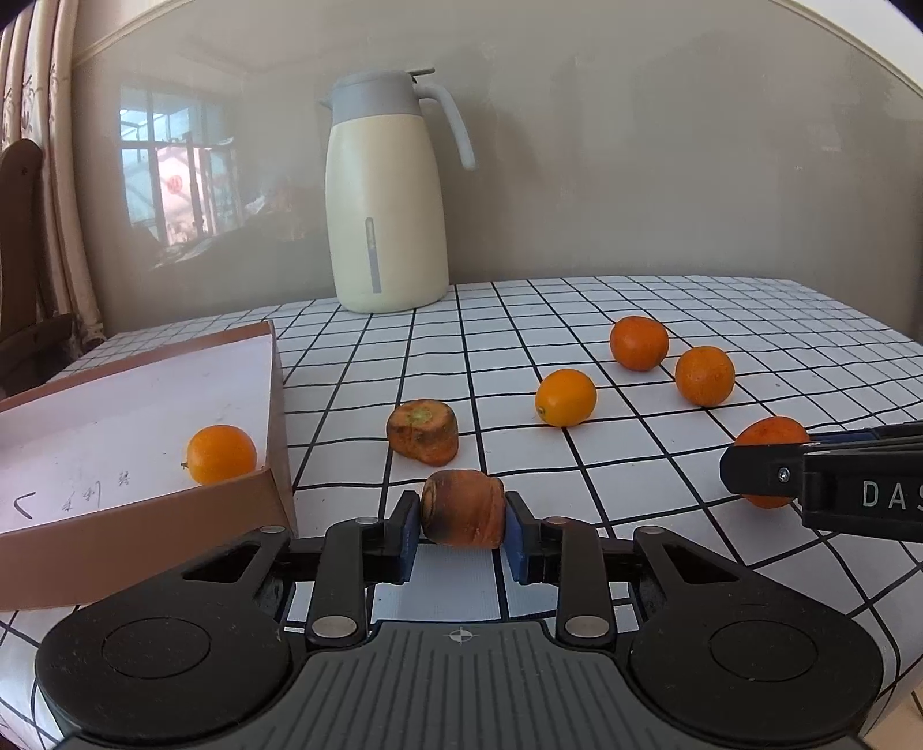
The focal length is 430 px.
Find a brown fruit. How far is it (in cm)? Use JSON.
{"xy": [462, 509], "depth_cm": 13.6}
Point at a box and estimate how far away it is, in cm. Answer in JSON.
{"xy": [123, 519], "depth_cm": 11.5}
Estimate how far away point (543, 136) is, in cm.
49.1
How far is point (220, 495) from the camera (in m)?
0.128
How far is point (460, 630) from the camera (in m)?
0.060
